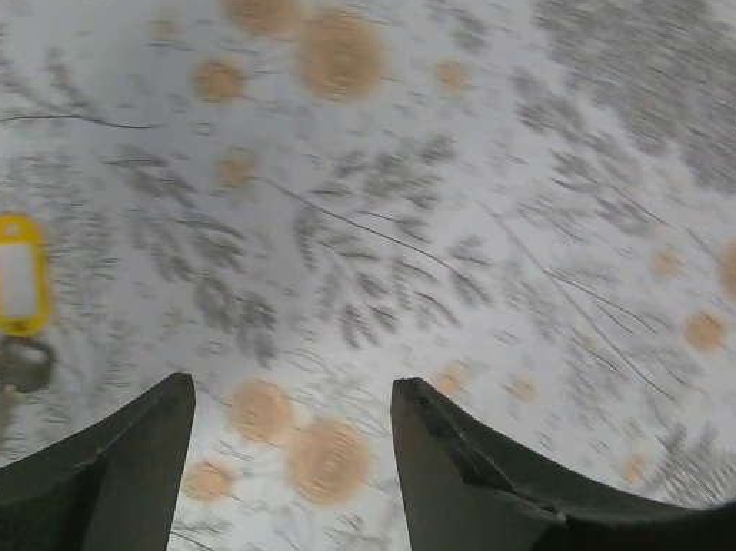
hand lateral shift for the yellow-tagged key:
11.4 cm left
